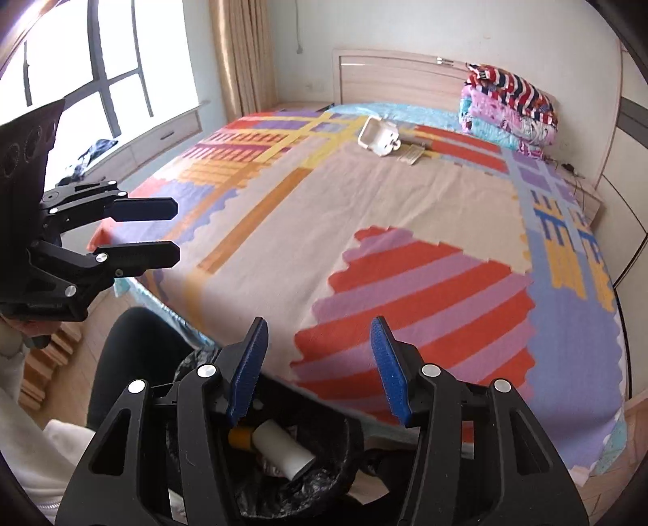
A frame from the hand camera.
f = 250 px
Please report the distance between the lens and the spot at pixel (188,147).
The camera is 121.5 centimetres from the spot at pixel (188,147).
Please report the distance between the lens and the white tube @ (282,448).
The camera is 24.3 centimetres from the white tube @ (282,448).
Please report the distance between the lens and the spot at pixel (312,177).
The camera is 26.7 centimetres from the spot at pixel (312,177).
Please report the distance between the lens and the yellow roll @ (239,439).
The camera is 26.7 centimetres from the yellow roll @ (239,439).
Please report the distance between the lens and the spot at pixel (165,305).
The camera is 22.0 centimetres from the spot at pixel (165,305).
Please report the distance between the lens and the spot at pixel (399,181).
The camera is 24.9 centimetres from the spot at pixel (399,181).
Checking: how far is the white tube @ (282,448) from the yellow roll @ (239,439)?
The distance is about 7.2 centimetres.
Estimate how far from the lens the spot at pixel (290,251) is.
That's 19.5 centimetres.
